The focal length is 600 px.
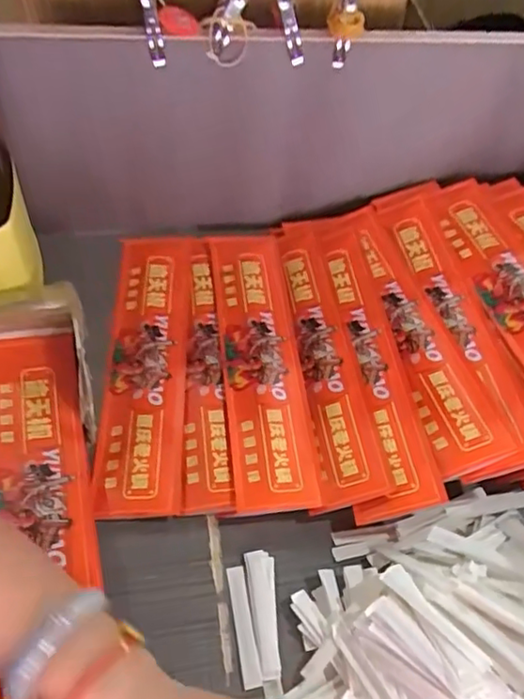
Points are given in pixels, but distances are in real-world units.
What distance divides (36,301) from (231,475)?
0.23 meters

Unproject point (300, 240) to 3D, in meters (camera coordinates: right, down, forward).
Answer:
(0.043, -0.115, 0.686)

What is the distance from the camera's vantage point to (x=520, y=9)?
0.88 meters

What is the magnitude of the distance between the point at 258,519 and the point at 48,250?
42.2 cm

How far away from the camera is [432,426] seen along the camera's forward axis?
50.4 centimetres

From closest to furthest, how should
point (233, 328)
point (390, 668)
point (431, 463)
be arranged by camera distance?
1. point (390, 668)
2. point (431, 463)
3. point (233, 328)

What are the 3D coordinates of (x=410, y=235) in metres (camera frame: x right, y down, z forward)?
(0.156, -0.116, 0.650)

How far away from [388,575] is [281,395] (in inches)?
7.58

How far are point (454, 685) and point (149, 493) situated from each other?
10.66 inches

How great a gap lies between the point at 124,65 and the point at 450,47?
0.972 ft

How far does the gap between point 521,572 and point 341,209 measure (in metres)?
0.46

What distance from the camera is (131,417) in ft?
1.75

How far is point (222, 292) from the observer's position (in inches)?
25.20

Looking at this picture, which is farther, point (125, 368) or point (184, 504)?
point (125, 368)

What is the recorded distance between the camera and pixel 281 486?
48.1 cm

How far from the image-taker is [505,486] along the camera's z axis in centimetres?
51.5

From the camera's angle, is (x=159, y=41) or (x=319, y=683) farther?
(x=159, y=41)

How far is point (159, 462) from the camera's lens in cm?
50.4

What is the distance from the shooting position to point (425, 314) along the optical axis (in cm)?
58.0

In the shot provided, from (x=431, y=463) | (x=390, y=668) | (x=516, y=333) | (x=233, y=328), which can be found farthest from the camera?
(x=233, y=328)

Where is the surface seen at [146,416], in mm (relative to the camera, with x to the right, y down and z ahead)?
(-103, 62, 535)

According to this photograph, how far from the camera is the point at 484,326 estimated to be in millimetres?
561

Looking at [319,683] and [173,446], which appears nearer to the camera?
[319,683]
